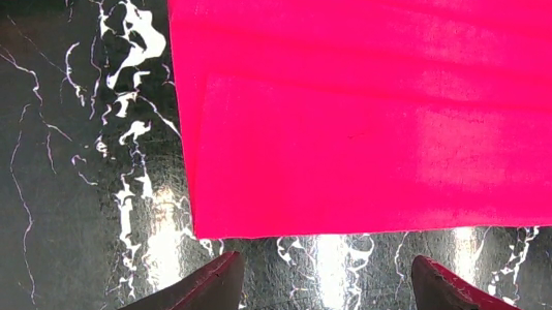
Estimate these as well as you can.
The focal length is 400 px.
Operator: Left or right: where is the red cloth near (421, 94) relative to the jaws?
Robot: right
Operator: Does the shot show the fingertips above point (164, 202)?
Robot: no
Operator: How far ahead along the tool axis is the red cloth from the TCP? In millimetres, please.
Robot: 186mm
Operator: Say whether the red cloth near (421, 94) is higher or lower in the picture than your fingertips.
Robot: higher
